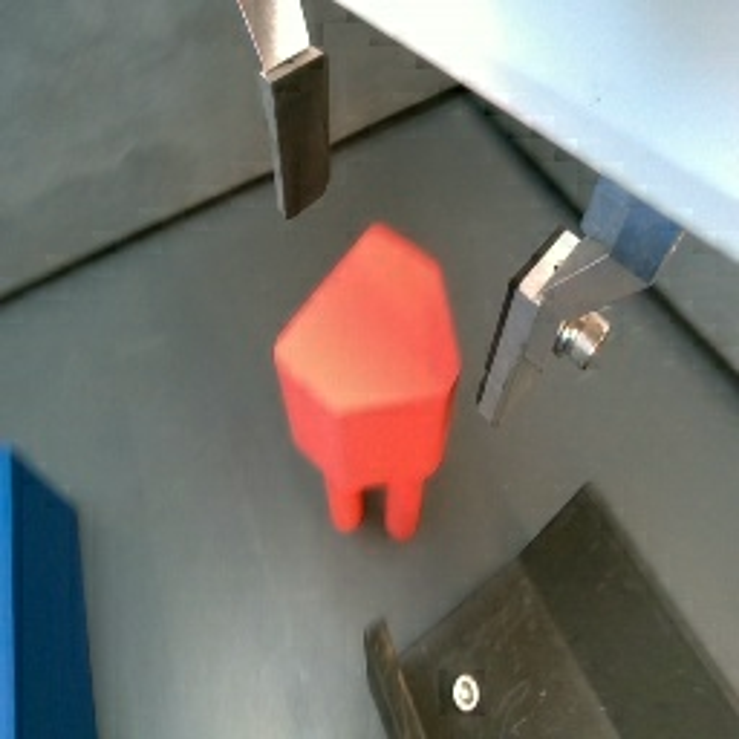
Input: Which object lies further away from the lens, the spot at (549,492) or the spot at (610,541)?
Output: Probably the spot at (549,492).
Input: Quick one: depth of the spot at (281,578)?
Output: Depth: 20.6 cm.
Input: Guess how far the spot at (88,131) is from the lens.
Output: Depth: 28.3 cm.
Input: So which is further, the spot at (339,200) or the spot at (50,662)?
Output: Probably the spot at (339,200).
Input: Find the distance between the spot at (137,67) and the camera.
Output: About 28.6 cm.
